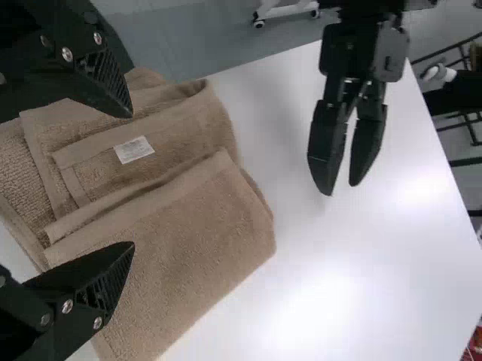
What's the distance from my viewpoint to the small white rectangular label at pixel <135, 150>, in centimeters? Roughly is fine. 26 centimeters
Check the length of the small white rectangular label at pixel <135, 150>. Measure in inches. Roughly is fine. 1 inch
